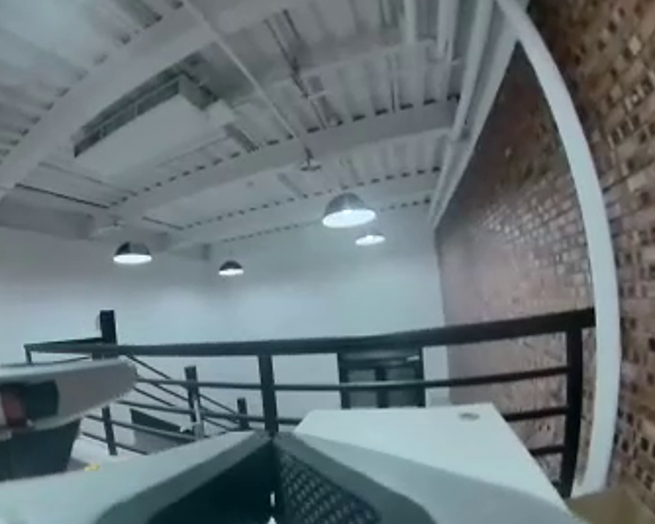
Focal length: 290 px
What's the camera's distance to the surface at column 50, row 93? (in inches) 63.4 inches
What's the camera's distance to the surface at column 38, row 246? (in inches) 126.0 inches
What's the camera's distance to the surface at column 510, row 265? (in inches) 90.5 inches
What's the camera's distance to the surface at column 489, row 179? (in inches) 99.5 inches
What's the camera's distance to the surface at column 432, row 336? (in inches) 49.0 inches
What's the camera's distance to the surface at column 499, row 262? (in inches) 101.5 inches
